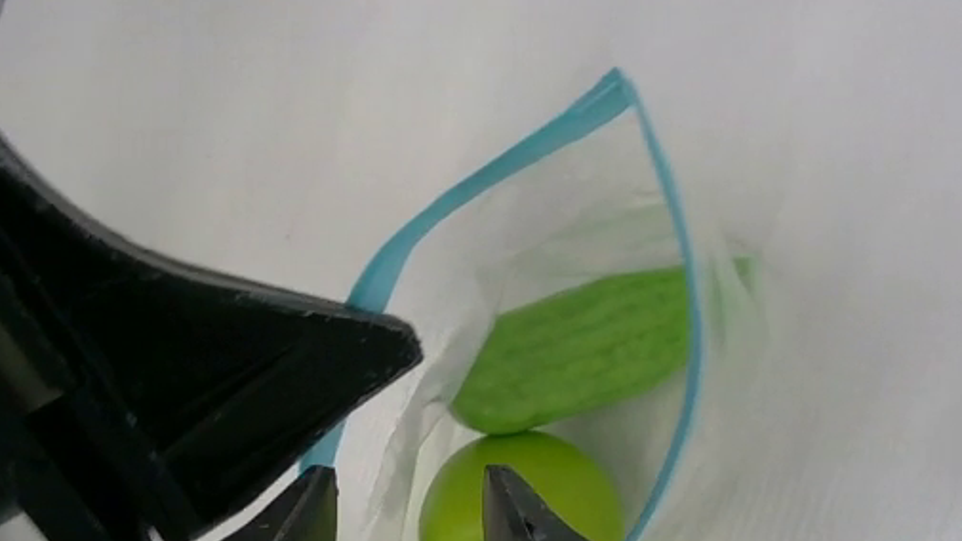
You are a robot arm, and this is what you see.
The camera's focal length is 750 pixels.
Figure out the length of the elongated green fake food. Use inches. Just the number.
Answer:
4
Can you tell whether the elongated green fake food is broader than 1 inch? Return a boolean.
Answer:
True
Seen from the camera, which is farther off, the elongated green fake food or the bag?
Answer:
bag
